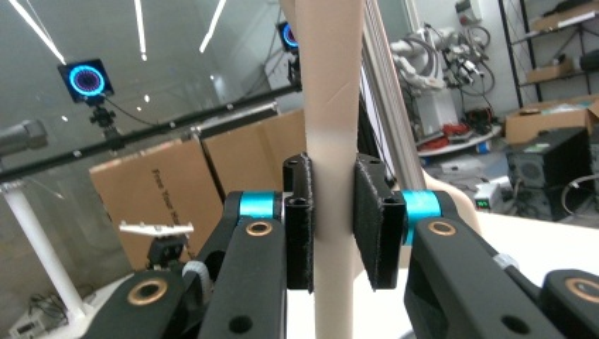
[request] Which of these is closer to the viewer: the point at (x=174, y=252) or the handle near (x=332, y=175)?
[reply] handle near (x=332, y=175)
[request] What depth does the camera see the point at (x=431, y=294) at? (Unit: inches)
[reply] 2.5
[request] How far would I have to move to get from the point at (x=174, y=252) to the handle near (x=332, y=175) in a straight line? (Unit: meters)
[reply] 0.388
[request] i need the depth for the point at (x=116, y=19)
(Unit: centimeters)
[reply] 252.7
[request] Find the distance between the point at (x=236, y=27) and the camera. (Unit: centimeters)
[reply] 289.4
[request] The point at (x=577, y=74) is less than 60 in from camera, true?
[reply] no
